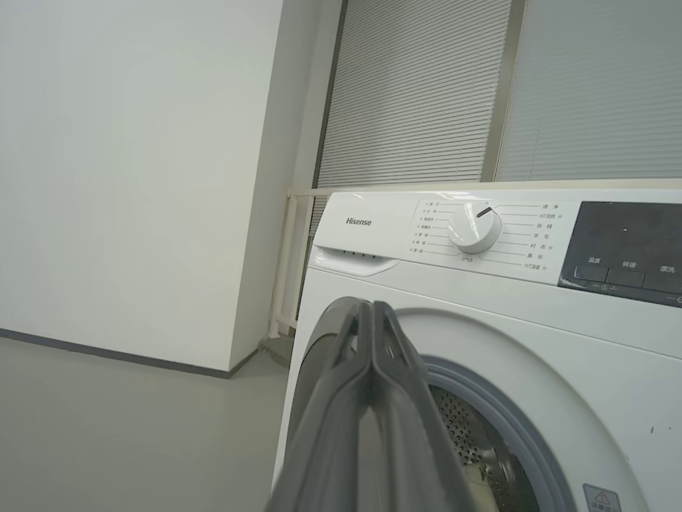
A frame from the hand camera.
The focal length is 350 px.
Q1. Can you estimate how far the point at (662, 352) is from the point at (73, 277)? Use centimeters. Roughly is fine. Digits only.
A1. 181

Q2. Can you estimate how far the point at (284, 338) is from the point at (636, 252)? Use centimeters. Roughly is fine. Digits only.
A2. 186

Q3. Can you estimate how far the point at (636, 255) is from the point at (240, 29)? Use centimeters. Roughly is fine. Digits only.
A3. 157

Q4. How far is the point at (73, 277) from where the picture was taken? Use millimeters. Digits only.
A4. 1458

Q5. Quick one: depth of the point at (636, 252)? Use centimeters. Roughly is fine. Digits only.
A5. 25

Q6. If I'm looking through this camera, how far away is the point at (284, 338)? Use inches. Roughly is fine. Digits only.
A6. 77

